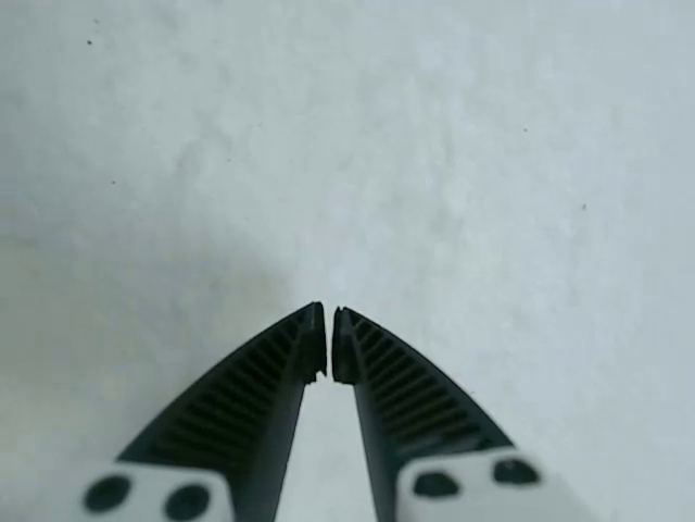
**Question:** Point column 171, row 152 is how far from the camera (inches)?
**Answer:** 5.6 inches

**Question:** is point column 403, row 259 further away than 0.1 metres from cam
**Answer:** Yes

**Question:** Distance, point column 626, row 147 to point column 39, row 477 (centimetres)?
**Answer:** 20.6 centimetres

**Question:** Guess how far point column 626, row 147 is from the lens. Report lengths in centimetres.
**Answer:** 16.5 centimetres

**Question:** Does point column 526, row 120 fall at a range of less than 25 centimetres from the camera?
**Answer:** Yes

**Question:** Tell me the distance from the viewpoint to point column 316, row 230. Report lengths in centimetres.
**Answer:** 14.9 centimetres

